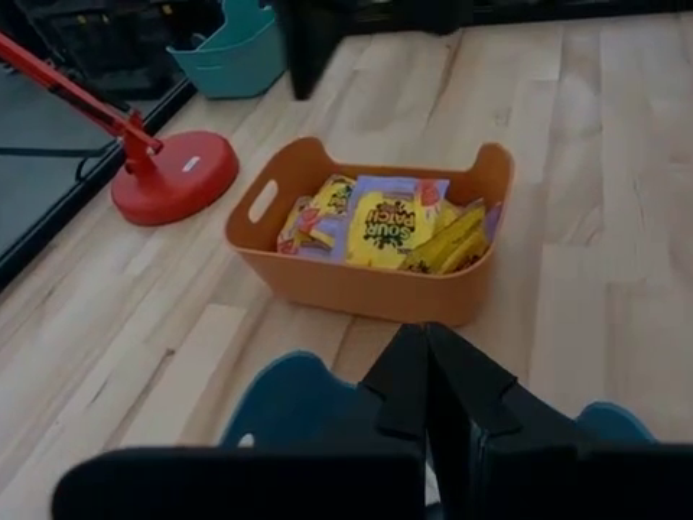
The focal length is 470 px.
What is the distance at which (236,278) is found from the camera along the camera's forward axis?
0.439 meters

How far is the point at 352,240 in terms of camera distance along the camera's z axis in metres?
0.363

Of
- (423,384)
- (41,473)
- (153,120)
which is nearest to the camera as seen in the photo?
(423,384)

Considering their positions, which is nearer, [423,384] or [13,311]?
[423,384]

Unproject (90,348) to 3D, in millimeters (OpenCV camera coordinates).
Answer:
(-225, 79, 423)

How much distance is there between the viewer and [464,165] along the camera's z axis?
47.2 centimetres

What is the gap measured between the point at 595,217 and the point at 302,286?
0.254m

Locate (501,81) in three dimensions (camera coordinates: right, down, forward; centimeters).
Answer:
(19.1, -21.9, 56.4)

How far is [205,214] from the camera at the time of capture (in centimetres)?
51.8

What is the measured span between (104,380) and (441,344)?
383 mm

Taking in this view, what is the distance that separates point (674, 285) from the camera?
326 mm

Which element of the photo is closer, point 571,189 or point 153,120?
point 571,189

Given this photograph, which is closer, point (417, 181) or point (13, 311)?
point (417, 181)

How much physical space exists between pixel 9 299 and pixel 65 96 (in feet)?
0.714

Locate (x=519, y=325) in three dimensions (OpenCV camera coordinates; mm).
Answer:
(127, 48, 335)

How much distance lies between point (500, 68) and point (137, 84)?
282.0 cm

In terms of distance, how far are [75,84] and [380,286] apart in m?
0.405

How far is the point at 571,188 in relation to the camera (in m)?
0.416

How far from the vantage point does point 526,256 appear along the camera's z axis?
0.376 metres

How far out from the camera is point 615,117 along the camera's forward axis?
0.468 m

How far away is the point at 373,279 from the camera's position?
1.039 ft

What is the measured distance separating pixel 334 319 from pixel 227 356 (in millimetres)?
91

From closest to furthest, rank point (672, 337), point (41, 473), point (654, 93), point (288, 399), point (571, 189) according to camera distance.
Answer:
point (288, 399) < point (672, 337) < point (41, 473) < point (571, 189) < point (654, 93)
